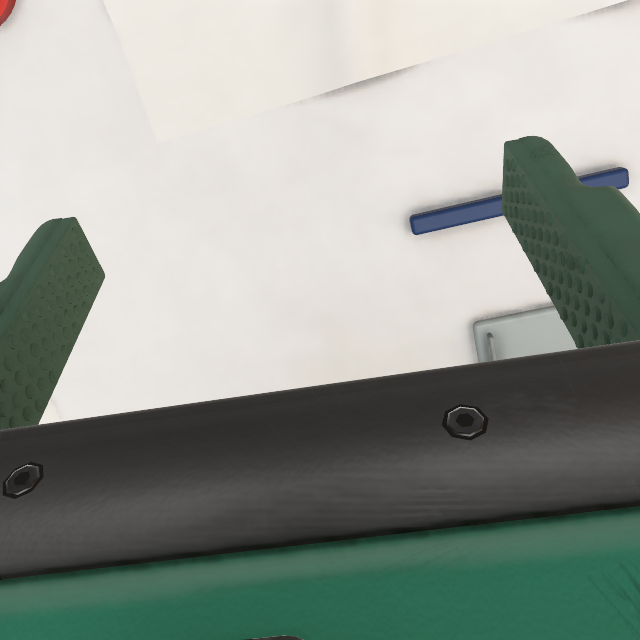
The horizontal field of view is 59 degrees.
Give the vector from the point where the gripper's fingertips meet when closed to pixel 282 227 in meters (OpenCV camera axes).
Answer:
(-0.018, -0.036, 0.244)

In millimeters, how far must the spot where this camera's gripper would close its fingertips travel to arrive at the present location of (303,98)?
238

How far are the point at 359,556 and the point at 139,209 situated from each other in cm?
38.0

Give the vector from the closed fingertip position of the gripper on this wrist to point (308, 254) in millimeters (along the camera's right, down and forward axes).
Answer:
(0, -18, 250)

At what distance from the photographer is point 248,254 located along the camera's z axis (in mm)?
402

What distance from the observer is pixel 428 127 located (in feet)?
1.193

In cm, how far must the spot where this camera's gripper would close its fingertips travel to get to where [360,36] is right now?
23.3

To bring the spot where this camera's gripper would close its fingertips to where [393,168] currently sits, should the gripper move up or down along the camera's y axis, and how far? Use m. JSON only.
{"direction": "up", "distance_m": 0.072}

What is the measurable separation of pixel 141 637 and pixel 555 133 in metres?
0.383

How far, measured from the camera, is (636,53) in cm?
34.2

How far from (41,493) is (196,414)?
1.9 cm

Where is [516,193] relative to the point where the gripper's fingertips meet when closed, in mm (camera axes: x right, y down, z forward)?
(54, -1, -17)

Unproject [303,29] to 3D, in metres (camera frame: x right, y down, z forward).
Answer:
(-0.010, -0.177, 0.345)

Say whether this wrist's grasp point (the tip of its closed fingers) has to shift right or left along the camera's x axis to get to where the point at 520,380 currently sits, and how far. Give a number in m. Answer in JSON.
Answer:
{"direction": "right", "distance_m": 0.030}

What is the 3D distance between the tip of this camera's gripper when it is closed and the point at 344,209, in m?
0.242

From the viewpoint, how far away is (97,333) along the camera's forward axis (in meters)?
0.432

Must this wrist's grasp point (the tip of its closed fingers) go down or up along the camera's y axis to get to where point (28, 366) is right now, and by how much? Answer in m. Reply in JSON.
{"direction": "down", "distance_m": 0.038}

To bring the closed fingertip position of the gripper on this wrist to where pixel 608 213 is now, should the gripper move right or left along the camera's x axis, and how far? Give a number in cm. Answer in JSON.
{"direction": "right", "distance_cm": 6.2}

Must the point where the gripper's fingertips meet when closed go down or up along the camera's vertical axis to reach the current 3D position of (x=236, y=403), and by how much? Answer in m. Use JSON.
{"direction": "down", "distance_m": 0.039}

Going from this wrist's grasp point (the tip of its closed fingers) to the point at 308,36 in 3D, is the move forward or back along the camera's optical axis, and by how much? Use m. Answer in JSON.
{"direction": "forward", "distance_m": 0.195}
